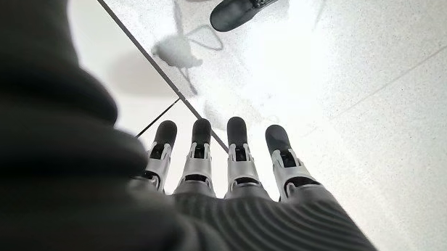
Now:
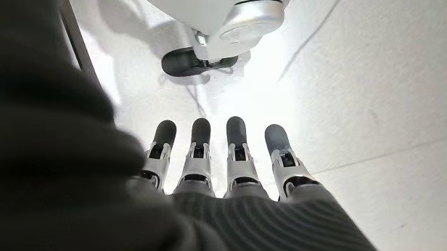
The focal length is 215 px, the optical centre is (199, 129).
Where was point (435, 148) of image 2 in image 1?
out of view
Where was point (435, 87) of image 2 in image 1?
out of view
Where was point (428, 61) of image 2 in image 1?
out of view
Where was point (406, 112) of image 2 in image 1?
out of view
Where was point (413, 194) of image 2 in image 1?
out of view
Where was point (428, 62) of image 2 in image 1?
out of view
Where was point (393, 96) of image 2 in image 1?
out of view
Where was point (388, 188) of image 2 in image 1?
out of view
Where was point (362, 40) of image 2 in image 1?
out of view
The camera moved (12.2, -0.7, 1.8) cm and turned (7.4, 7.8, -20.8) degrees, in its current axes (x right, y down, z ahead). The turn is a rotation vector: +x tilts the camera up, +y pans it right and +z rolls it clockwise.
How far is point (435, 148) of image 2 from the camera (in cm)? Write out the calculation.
Same point in image 1: out of view, so can't triangulate
Estimated depth ≈ 47.0 cm
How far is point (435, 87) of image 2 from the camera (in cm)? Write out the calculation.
Same point in image 1: out of view, so can't triangulate
Estimated depth ≈ 45.2 cm
